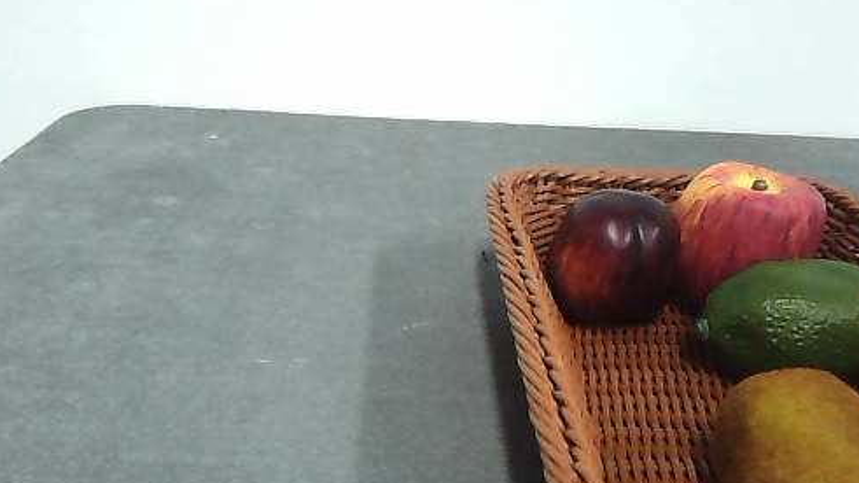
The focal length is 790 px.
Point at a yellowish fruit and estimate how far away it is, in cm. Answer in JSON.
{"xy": [812, 462], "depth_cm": 24.8}
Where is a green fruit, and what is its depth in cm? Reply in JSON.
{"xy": [798, 314], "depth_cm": 32.7}
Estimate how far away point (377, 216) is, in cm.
52.7
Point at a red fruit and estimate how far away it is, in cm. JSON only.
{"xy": [749, 221], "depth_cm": 36.5}
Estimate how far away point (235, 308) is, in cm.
41.4
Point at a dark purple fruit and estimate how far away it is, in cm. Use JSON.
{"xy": [614, 254], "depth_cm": 36.5}
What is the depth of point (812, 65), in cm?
69.3
